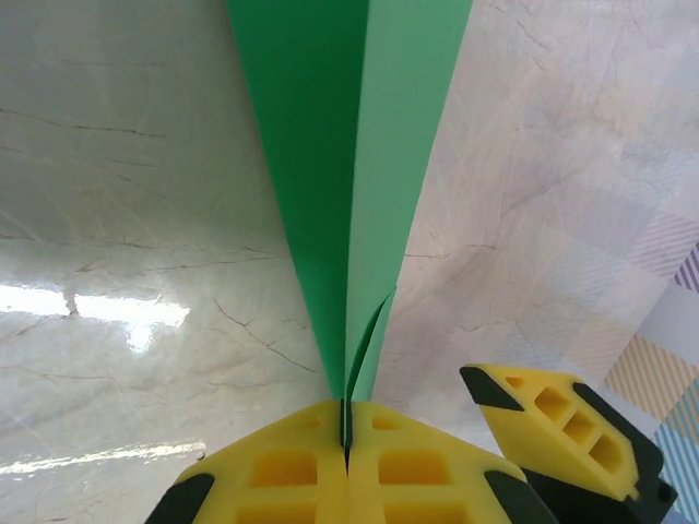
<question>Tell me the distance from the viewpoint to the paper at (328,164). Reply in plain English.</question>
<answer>The distance from the camera to the paper at (328,164) is 117 mm.</answer>
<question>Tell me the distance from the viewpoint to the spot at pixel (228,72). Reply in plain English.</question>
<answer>The distance from the camera to the spot at pixel (228,72) is 95 mm.</answer>
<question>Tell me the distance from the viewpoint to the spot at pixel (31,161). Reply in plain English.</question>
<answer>The distance from the camera to the spot at pixel (31,161) is 80 mm.</answer>
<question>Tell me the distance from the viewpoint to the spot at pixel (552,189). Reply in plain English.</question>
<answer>The distance from the camera to the spot at pixel (552,189) is 218 mm.</answer>
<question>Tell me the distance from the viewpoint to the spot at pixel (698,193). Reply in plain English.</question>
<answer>The distance from the camera to the spot at pixel (698,193) is 420 mm.</answer>
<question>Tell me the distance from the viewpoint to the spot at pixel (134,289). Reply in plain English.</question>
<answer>The distance from the camera to the spot at pixel (134,289) is 105 mm.</answer>
